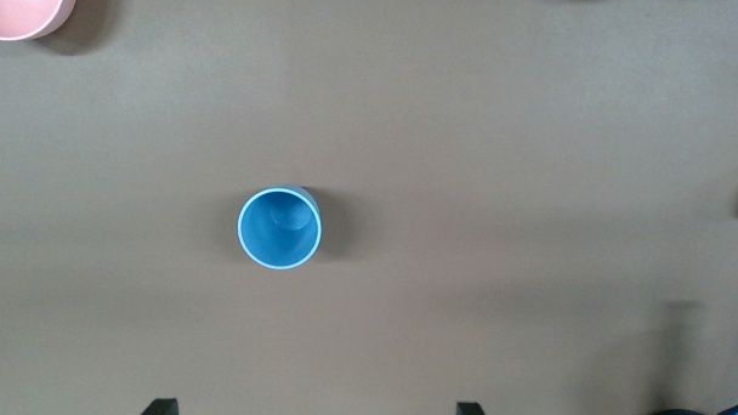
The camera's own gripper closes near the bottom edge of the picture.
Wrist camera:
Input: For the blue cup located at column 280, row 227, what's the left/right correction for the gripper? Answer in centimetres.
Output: Close to 6.9 cm left.
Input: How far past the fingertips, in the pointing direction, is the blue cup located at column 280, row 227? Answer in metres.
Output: About 0.393 m, forward only.
